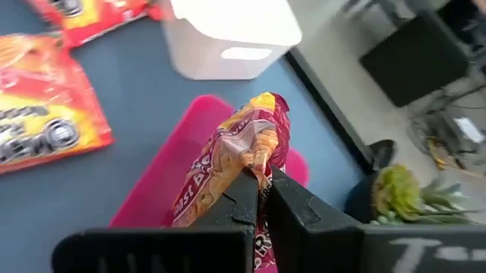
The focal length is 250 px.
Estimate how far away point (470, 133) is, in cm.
239.6
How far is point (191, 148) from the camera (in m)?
0.24
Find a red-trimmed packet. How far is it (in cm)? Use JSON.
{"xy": [55, 127], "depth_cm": 17.7}
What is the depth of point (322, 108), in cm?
38.6
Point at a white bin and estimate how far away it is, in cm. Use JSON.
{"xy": [230, 35], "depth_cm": 23.4}
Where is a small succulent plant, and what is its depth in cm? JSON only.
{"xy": [407, 204], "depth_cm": 27.0}
